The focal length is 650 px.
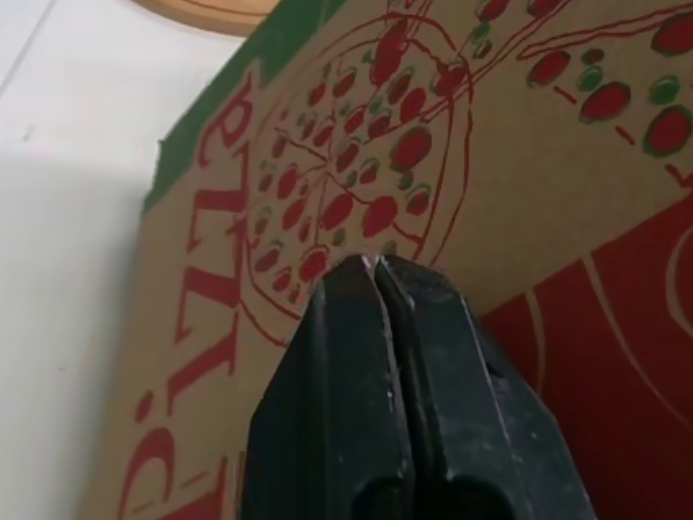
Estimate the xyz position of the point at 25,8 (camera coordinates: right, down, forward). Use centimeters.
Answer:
(-19.6, -15.3, 37.4)

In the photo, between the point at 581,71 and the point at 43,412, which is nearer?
the point at 581,71

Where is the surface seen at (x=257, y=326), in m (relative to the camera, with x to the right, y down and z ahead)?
(-0.020, 0.015, 0.145)

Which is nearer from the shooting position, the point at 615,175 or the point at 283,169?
the point at 615,175

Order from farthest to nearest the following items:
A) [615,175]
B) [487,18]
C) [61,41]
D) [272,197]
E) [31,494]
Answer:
[61,41] → [31,494] → [272,197] → [487,18] → [615,175]

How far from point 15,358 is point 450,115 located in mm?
198

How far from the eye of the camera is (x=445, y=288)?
83mm

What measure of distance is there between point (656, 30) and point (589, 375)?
4.9cm

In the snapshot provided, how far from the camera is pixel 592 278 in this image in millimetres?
87

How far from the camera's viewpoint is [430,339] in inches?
2.84

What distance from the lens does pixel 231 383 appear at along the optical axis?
0.147 m

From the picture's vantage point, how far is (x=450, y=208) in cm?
11.1

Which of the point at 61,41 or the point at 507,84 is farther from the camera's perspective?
the point at 61,41

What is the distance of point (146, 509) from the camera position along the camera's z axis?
0.162m

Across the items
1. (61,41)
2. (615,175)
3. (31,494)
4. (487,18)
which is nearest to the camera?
(615,175)

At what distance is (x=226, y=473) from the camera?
0.135 metres

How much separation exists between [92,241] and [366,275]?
0.231 meters

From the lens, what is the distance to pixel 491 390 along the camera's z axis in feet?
0.225

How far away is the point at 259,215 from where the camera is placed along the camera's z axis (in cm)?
16.6

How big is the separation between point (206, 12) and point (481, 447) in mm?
408

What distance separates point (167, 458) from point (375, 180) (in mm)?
88

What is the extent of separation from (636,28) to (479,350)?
55mm

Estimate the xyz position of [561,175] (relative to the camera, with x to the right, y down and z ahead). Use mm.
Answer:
(32, -13, 96)
